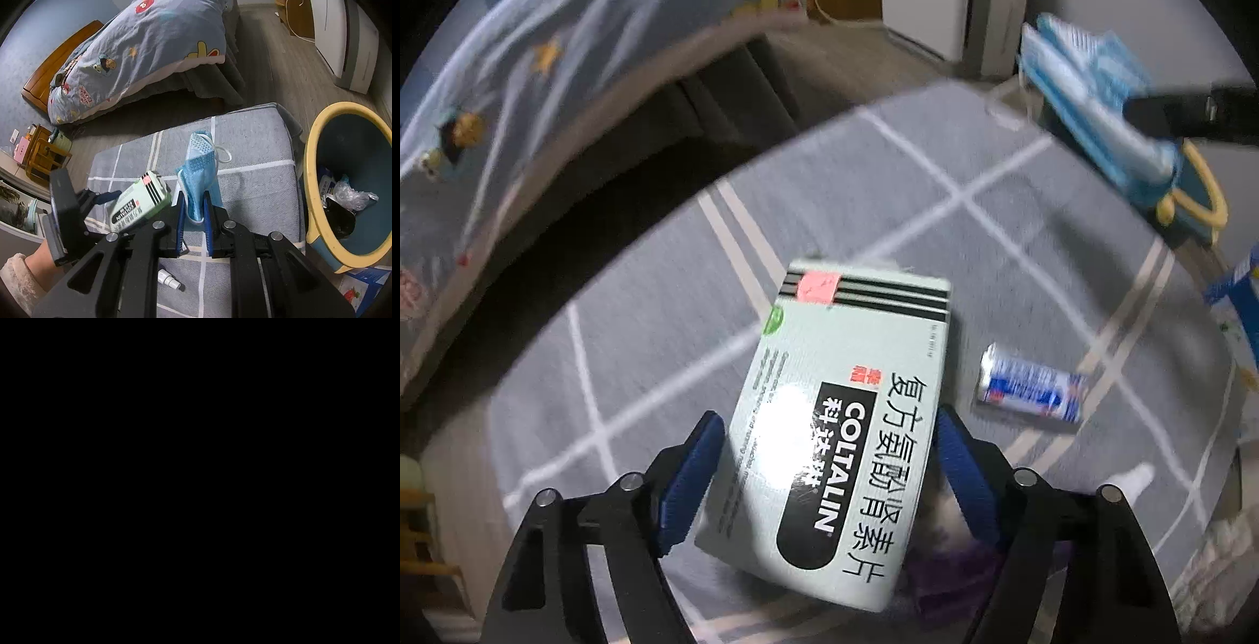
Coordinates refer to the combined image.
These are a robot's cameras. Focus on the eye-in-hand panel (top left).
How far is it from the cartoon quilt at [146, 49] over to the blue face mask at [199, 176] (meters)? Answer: 0.398 m
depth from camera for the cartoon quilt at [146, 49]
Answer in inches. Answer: 12.3 in
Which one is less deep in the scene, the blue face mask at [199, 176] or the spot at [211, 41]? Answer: the blue face mask at [199, 176]
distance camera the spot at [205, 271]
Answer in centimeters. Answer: 17.1 cm
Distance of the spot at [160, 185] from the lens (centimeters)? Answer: 24.8 cm
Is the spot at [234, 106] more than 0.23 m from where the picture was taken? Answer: yes
